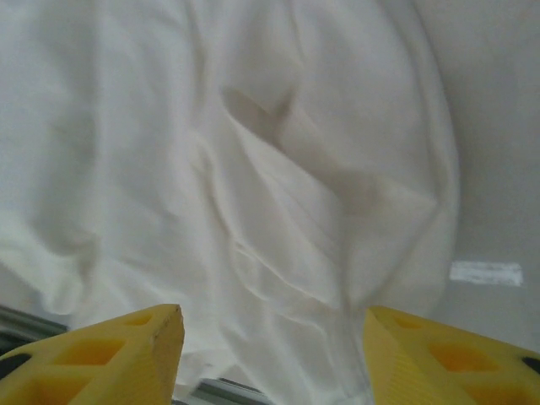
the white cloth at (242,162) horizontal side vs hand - left
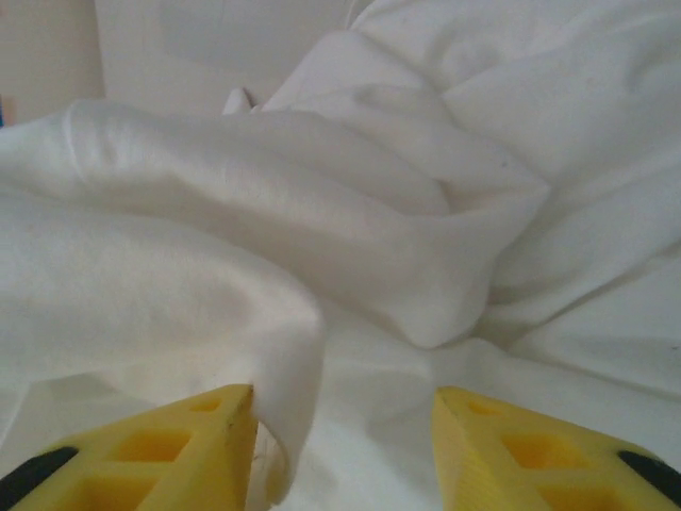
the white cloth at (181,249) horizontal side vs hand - left
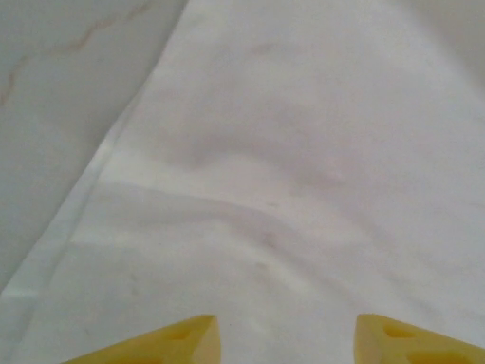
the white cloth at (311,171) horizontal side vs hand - right
